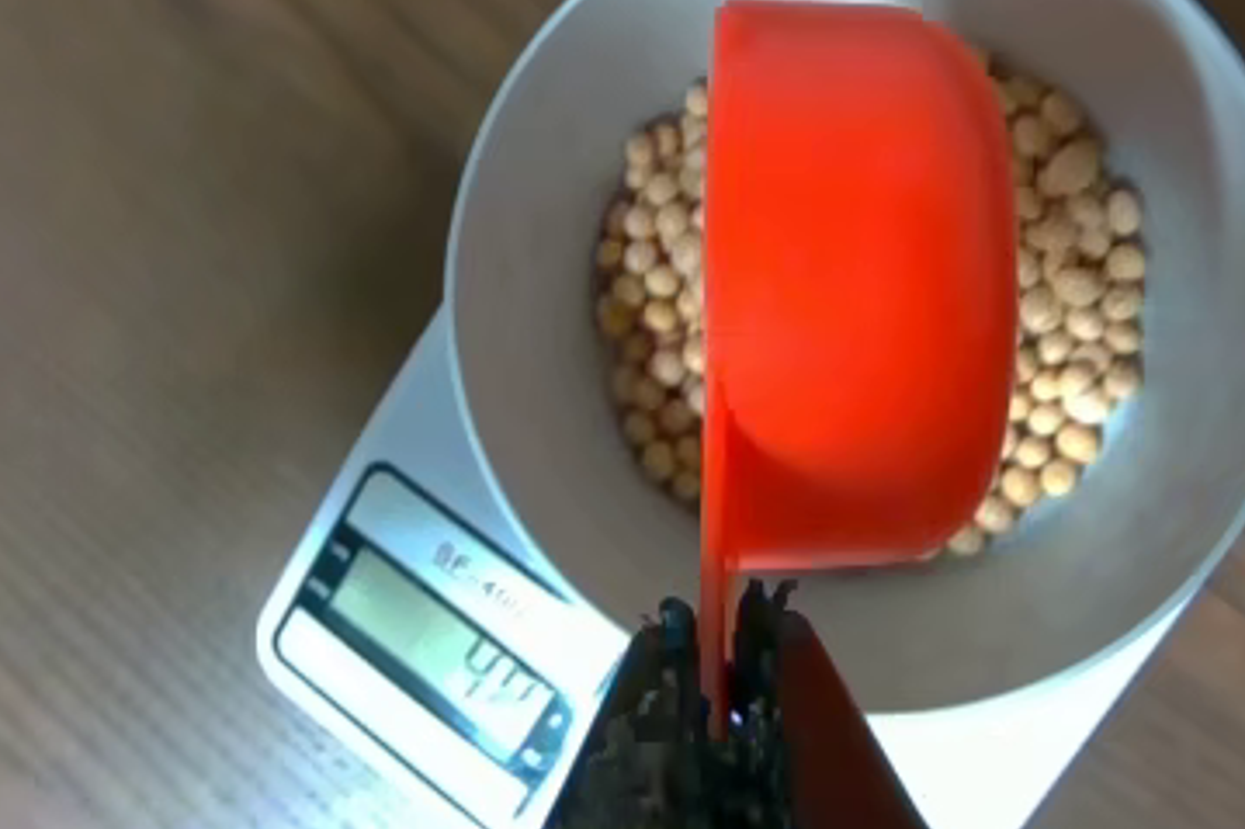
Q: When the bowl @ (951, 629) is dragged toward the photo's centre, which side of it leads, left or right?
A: left
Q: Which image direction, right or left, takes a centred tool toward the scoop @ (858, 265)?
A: right
